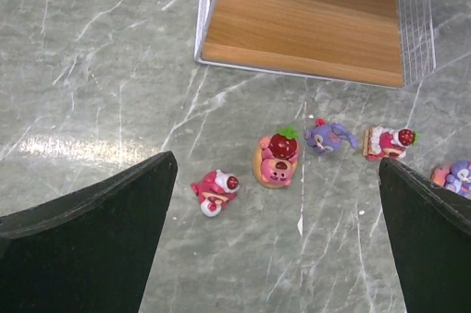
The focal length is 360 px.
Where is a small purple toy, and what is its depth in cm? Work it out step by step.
Pixel: (325, 138)
Endpoints: (328, 124), (332, 151)
Apparent span = √((332 − 328)² + (151 − 124)²) = 27 px
Physical span ≈ 3.3 cm
Distance from the camera = focal length × physical span / apparent span = 360 × 3.3 / 27 = 44.0 cm
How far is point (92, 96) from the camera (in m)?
0.395
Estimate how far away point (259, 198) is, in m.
0.433
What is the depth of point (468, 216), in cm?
8.4
